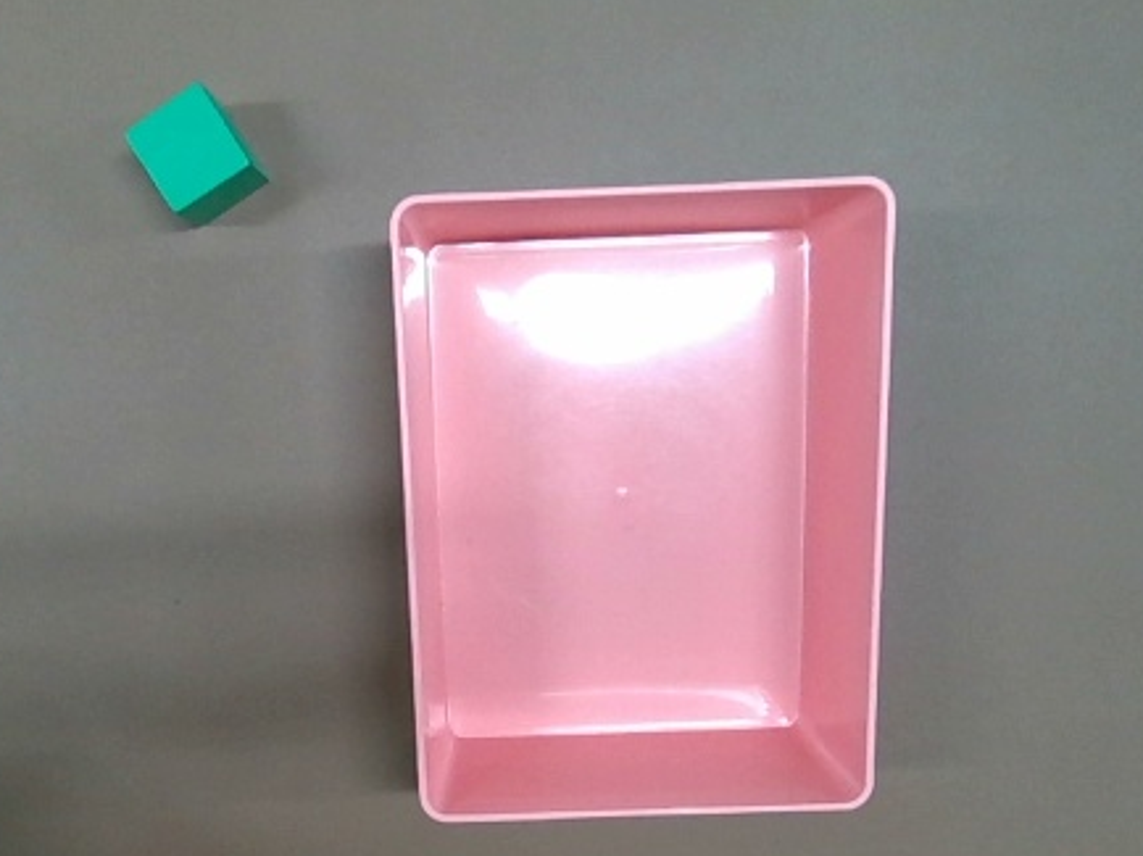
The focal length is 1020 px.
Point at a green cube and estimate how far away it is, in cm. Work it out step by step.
Position in the image: (188, 146)
Edges: (157, 183), (236, 130)
Size in the image = √((236 - 157)² + (183 - 130)²) = 95 px
Actual size ≈ 5.0 cm
Depth = focal length · actual size / size in the image = 1020 · 5.0 / 95 = 53.7 cm
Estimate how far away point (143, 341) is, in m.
0.598
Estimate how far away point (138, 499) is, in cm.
61.8
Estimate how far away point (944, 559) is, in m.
0.615
